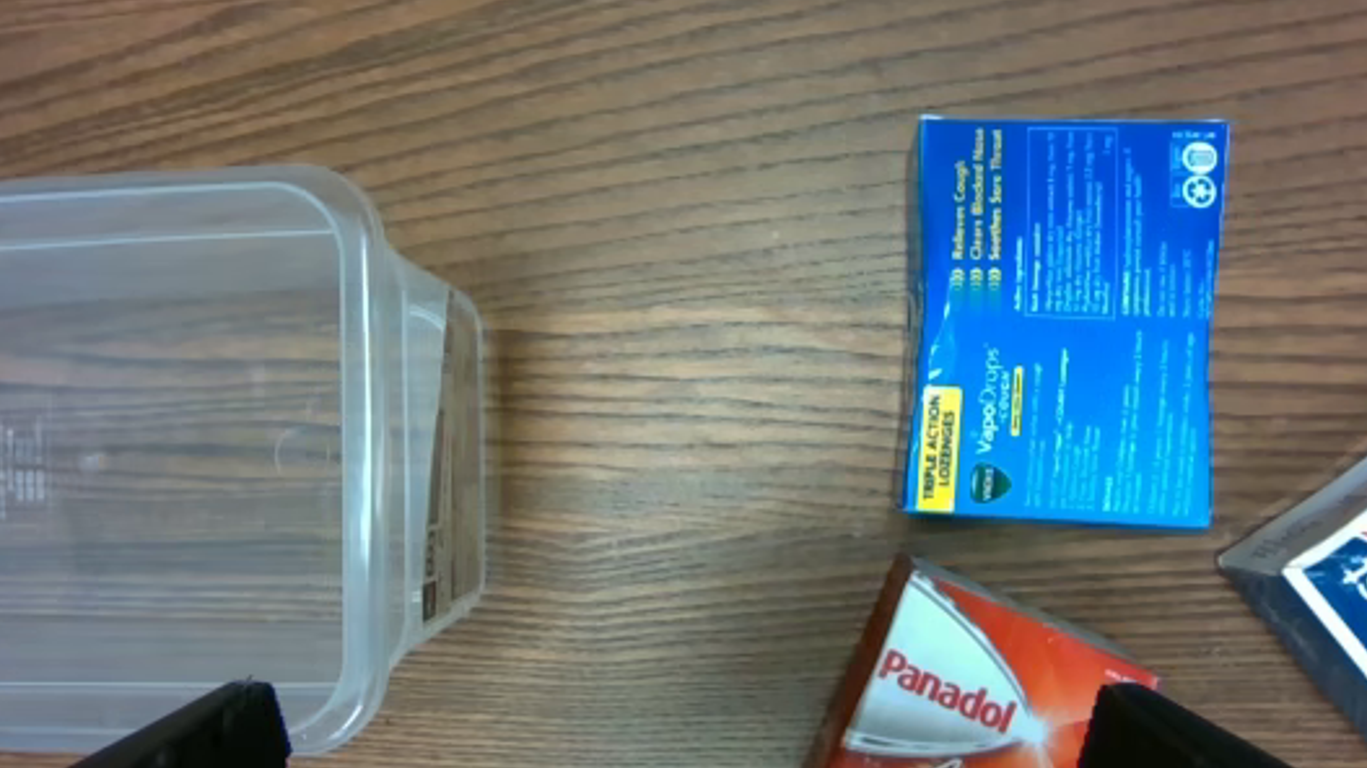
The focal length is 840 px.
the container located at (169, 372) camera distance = 30.2 cm
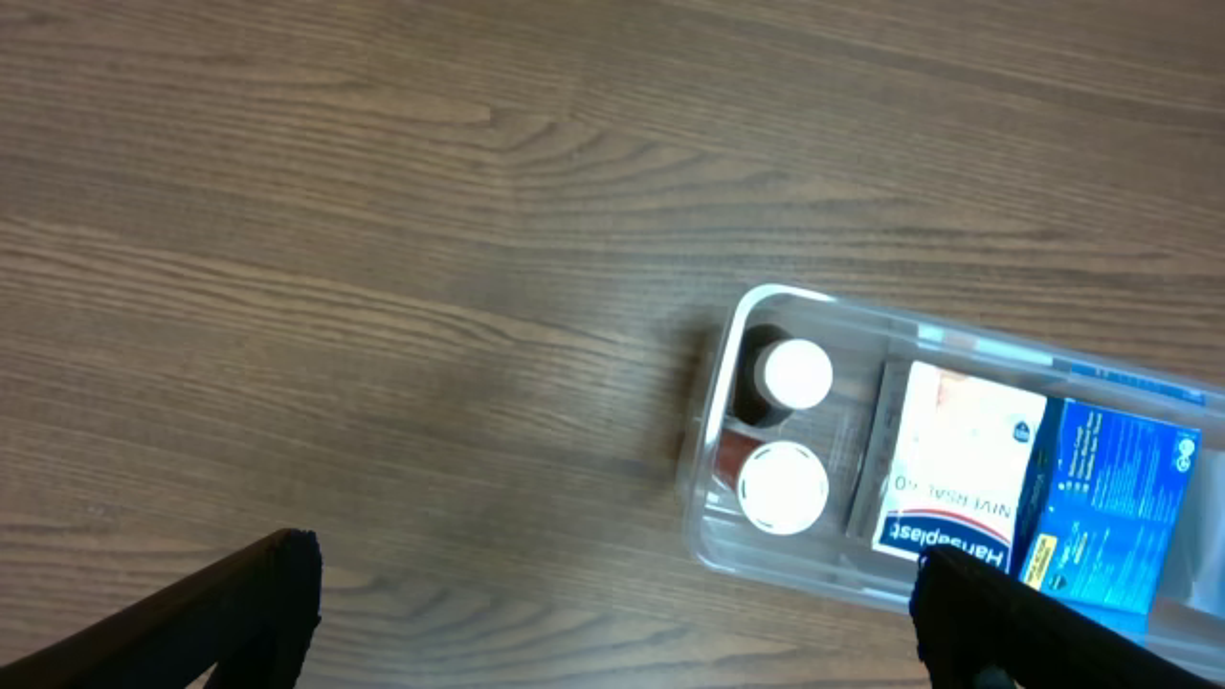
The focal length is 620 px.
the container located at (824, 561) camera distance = 35.1 cm
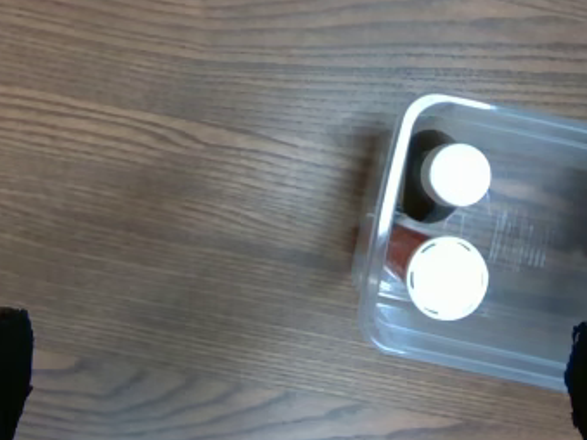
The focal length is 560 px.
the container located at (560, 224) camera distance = 38.4 cm
